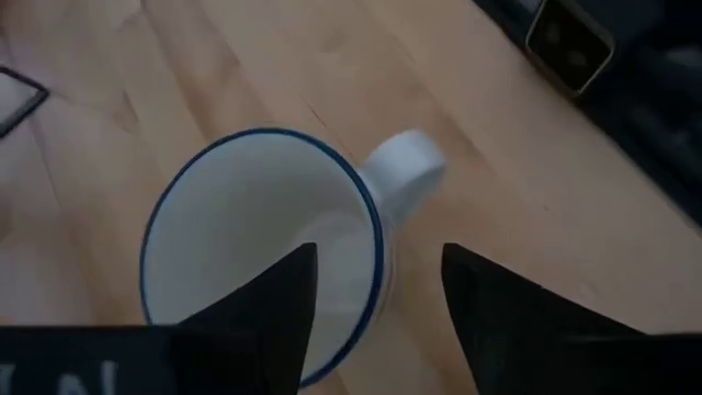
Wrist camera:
[request] I want to know how far the spot at (671, 272) is from the camera.
[reply] about 18.0 cm
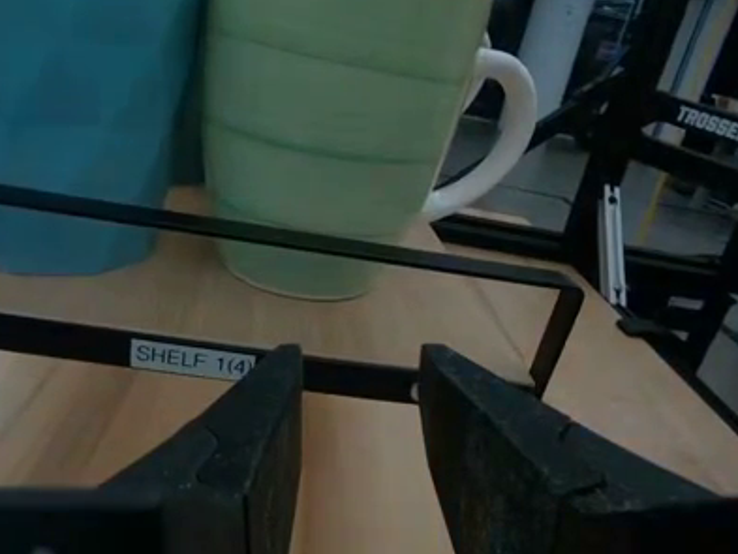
[request] I want to know how far the spot at (263, 158) is from the camera.
[reply] about 18.0 cm
